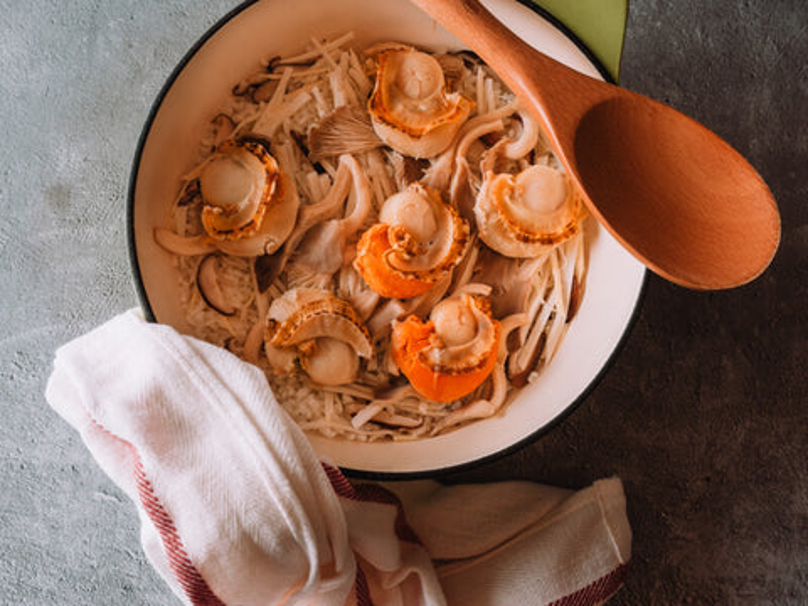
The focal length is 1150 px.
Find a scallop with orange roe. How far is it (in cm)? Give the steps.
Location: (411, 243)
Opposite edges: (371, 287), (446, 204)
Size in the image = sqrt((446 - 371)^2 + (287 - 204)^2) = 112 px
True size ≈ 4.9 cm
Distance from the camera = focal length * true size / size in the image = 1150 * 4.9 / 112 = 50.3 cm
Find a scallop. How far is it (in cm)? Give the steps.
Location: (246, 199)
Opposite edges: (233, 140), (260, 253)
Size in the image = sqrt((260 - 233)^2 + (253 - 140)^2) = 116 px
True size ≈ 5.0 cm
Distance from the camera = focal length * true size / size in the image = 1150 * 5.0 / 116 = 49.6 cm
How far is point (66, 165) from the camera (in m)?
0.567
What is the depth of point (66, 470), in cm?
56.4
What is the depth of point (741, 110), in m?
0.573
